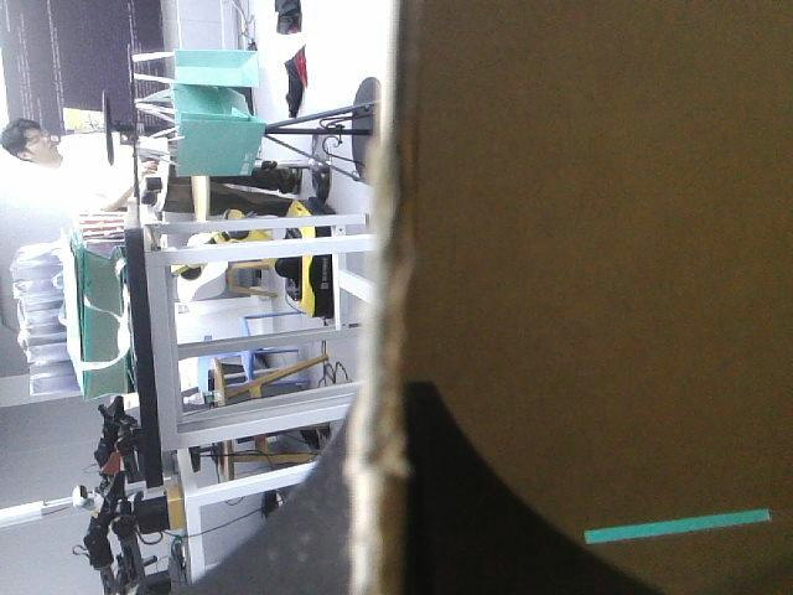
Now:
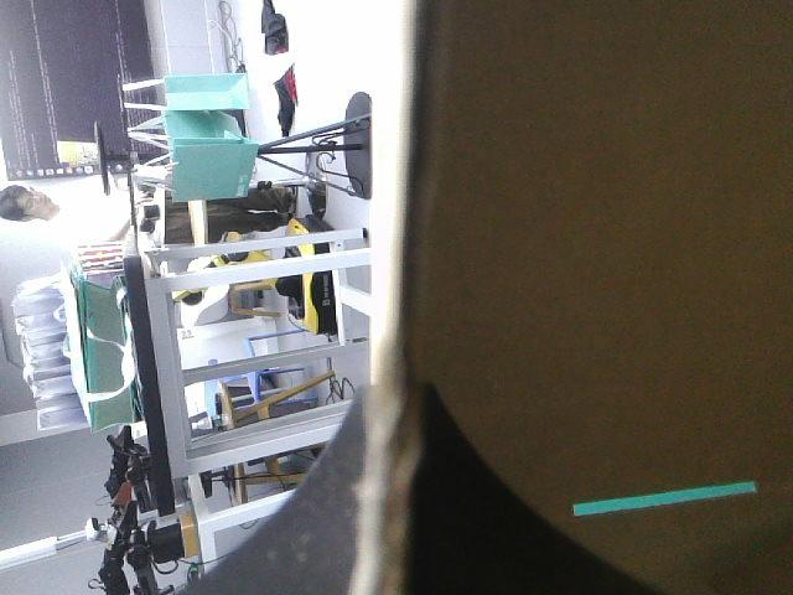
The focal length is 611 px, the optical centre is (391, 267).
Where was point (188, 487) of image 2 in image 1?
[177, 461]
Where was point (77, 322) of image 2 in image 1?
[75, 291]
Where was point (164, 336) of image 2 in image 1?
[161, 310]
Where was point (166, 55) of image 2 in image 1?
[178, 27]
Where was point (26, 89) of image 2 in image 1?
[35, 54]
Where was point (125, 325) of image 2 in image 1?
[123, 296]
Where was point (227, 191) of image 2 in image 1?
[231, 168]
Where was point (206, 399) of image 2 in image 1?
[199, 375]
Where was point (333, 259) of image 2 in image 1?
[334, 243]
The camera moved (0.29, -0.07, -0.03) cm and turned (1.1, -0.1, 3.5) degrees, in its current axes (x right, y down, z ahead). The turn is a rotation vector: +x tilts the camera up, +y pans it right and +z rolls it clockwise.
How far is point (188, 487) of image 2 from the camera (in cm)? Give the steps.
In image 1: (177, 461)
Lens distortion: small
With the camera's turn undone = (177, 461) rotated by (-1.1, 0.1, -3.5) degrees = (189, 487)
Disparity in x = 189 − 188 = 1 px, too small to triangulate
Estimated depth ≈ 209.7 cm
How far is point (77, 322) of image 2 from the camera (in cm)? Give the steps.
In image 1: (75, 291)
Lens distortion: small
With the camera's turn undone = (75, 291) rotated by (-1.1, 0.1, -3.5) degrees = (78, 322)
Disparity in x = 78 − 77 = 1 px, too small to triangulate
Estimated depth ≈ 189.8 cm
